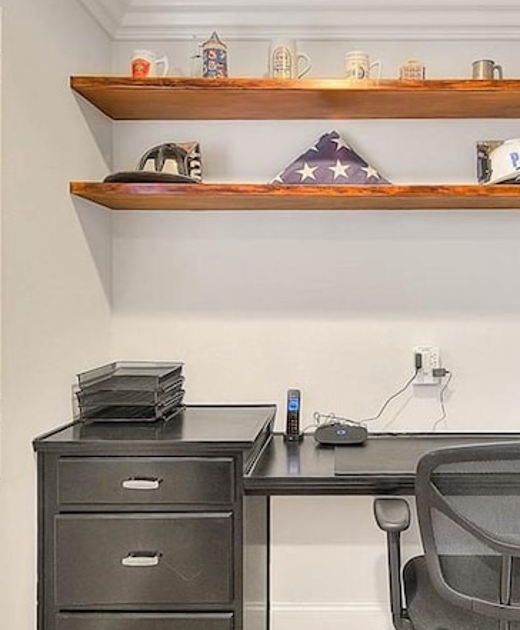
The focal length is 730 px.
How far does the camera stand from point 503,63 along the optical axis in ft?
9.34

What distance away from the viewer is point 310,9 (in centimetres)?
285

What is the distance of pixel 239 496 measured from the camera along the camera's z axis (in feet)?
7.00

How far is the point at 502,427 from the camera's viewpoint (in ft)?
9.07

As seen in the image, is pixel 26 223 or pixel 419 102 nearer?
pixel 26 223

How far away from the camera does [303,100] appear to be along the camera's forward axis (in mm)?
2626

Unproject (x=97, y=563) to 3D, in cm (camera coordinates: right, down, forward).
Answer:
(-48, 74, 217)

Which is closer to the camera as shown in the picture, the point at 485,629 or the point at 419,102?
the point at 485,629

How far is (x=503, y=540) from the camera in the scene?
156cm

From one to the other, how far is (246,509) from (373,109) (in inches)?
58.6

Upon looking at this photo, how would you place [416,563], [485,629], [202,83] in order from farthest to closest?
[202,83] > [416,563] > [485,629]

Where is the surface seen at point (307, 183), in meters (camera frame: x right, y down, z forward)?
(0.18, -0.47, 2.72)

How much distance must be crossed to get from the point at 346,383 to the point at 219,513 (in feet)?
2.91

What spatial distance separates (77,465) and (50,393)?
0.89 ft

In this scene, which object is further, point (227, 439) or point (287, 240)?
point (287, 240)

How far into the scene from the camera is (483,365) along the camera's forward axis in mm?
2773

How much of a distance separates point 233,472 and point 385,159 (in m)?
1.39

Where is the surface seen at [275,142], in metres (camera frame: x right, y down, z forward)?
(0.06, -0.65, 2.92)

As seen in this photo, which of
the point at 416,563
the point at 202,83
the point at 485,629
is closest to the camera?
the point at 485,629

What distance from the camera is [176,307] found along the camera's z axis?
2918 mm

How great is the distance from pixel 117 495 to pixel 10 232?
795mm

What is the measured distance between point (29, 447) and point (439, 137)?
184 centimetres

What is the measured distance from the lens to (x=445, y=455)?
5.03 feet
